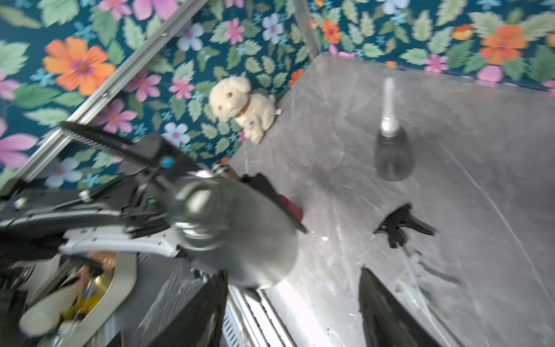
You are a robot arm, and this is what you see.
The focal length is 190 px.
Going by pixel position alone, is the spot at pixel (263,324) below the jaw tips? Yes.
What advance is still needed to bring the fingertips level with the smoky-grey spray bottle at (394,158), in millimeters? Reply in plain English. In the gripper's forward direction, the gap from the tips to the smoky-grey spray bottle at (394,158) measures 306mm.
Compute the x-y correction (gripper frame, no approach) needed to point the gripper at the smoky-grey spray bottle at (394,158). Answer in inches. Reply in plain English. The alignment correction needed for the smoky-grey spray bottle at (394,158) in the gripper's own frame is 8.5in to the right and 2.8in down.
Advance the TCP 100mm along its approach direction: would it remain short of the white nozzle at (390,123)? Yes.
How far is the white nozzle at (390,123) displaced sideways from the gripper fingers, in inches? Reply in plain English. The lateral offset of the white nozzle at (390,123) from the gripper fingertips is 7.0in to the right.
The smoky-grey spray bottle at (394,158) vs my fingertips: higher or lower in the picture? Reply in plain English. The smoky-grey spray bottle at (394,158) is higher in the picture.
